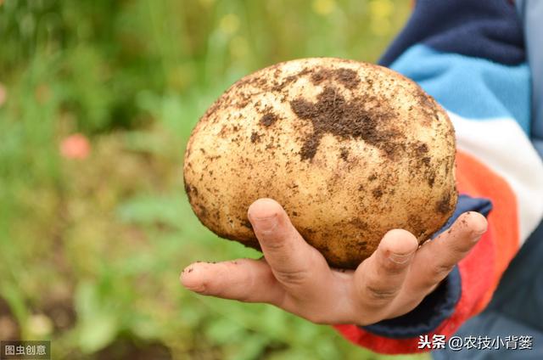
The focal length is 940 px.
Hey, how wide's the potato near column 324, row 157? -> 9.4 cm
